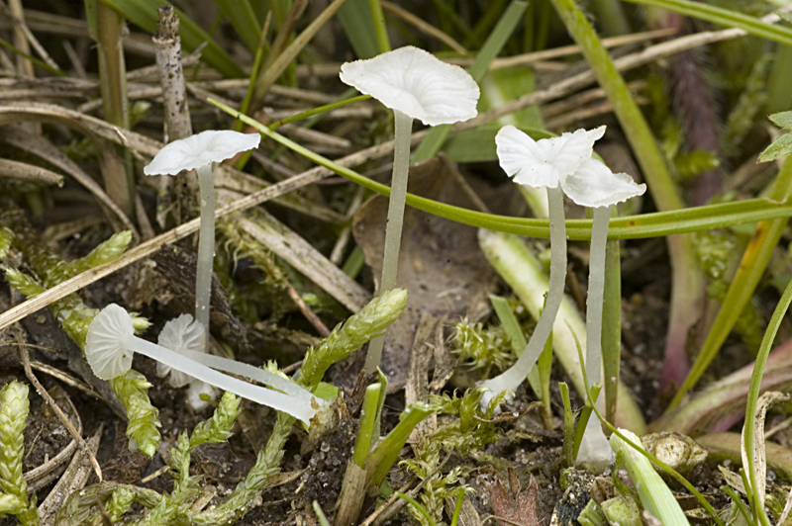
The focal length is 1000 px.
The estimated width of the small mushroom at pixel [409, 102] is 1.1 cm.
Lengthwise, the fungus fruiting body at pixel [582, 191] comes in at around 2.6 cm.
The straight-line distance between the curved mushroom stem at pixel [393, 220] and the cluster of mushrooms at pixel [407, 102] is 1.2 cm.
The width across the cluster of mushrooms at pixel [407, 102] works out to 4.7 cm.
